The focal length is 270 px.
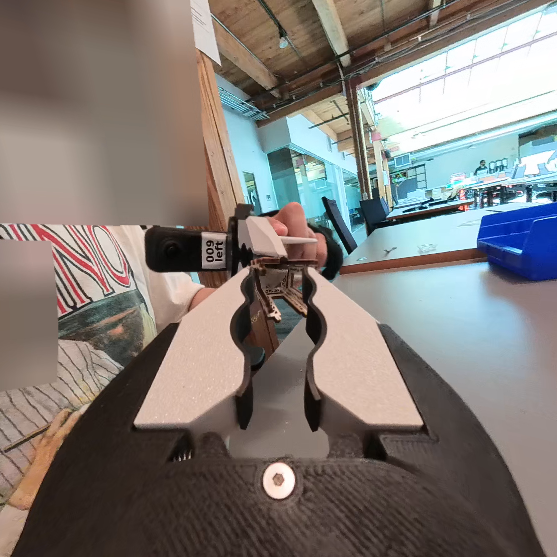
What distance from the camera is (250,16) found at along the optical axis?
3463 millimetres

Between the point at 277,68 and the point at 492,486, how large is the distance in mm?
5637

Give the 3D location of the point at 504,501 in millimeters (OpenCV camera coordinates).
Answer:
(42, 42, 48)

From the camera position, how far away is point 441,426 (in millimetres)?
61

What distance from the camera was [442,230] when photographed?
107.2 centimetres

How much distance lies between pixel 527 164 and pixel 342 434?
21.321 feet

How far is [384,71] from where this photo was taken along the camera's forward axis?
4451 mm

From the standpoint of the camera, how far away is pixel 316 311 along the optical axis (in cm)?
9.9

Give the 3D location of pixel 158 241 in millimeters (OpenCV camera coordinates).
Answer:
(-115, -34, 260)

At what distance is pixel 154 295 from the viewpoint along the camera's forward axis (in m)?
0.418

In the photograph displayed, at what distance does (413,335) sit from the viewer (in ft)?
1.167

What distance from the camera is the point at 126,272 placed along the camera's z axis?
34.6 cm

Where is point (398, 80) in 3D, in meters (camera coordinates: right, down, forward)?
(2.164, -3.550, 5.118)

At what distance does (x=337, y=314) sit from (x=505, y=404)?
0.221 meters

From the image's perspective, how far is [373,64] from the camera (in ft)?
14.343

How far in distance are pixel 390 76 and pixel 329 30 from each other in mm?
1480

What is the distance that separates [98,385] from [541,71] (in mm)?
7364

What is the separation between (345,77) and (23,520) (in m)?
5.543
